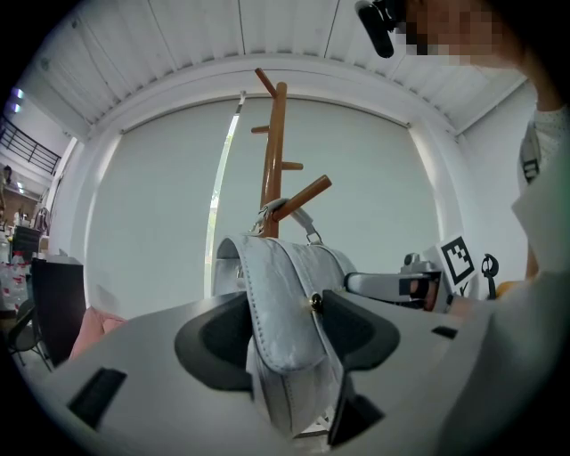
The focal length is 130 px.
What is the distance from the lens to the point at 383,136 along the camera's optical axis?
88.1cm

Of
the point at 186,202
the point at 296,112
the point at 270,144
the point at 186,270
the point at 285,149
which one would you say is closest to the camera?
the point at 270,144

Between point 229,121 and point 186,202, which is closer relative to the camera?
point 186,202

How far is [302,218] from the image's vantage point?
0.173 meters

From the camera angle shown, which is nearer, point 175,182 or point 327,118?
point 175,182

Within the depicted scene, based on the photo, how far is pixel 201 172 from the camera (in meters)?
0.724

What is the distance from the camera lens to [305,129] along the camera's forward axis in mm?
825

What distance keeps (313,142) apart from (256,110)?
0.531 m

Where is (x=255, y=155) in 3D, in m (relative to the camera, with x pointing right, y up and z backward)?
(-0.193, 0.444, -0.762)

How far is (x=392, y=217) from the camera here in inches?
29.40

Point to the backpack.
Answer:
(285, 329)

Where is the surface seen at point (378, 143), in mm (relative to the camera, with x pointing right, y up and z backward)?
(735, 671, -856)

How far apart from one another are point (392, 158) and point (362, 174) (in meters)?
0.400

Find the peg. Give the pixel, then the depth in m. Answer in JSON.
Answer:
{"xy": [303, 196], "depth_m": 0.173}

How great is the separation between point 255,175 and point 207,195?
0.296m

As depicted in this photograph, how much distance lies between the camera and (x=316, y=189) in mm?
164

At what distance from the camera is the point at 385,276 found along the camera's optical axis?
117 millimetres

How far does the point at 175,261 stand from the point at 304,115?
1.321 metres

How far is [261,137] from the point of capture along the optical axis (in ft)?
2.598
